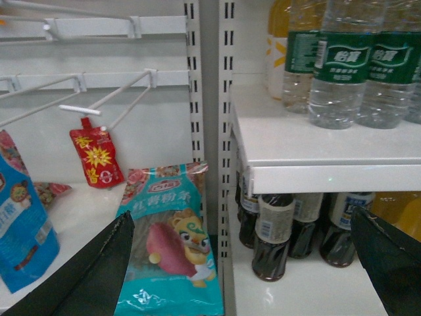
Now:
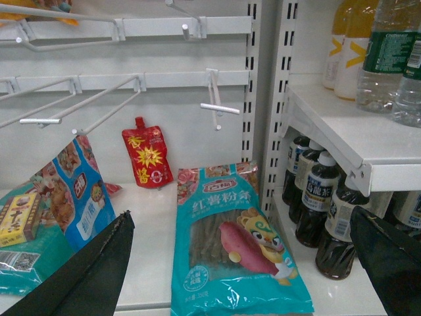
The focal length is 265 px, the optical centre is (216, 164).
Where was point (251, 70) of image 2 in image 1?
[194, 69]
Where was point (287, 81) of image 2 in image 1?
[231, 81]
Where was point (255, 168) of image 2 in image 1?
[205, 169]
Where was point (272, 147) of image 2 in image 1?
[222, 148]
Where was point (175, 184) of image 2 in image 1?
[125, 184]
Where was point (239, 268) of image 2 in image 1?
[156, 270]
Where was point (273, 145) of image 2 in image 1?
[223, 145]
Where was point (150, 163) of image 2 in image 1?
[99, 163]
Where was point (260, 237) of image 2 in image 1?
[187, 238]
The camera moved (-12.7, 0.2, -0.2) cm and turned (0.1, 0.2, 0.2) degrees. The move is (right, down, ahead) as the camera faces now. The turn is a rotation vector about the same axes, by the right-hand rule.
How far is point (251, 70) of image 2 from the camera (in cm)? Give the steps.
Match in image 1: (194, 69)
Lens distortion: small
With the camera's turn undone = (194, 69) rotated by (-0.1, -0.2, -0.2) degrees = (193, 70)
Disparity in x = 193 - 251 = -58 px
Pixels from centre = 193 - 216 = -23 px
Depth = (focal length * move right - pixels from centre * move ahead) / disparity = (265 * (-12.7) - (-23) * (-0.2)) / (-58) = (-3365.5 - 4.6) / (-58) = -3370.1 / (-58) = 58.1 cm
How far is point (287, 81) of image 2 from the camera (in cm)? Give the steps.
Match in image 1: (231, 81)
Lens distortion: small
With the camera's turn undone = (231, 81) rotated by (-0.1, -0.2, -0.2) degrees = (230, 81)
Disparity in x = 230 - 287 = -57 px
Pixels from centre = 230 - 216 = 14 px
Depth = (focal length * move right - pixels from centre * move ahead) / disparity = (265 * (-12.7) - 14 * (-0.2)) / (-57) = (-3365.5 - (-2.8)) / (-57) = -3362.7 / (-57) = 59.0 cm
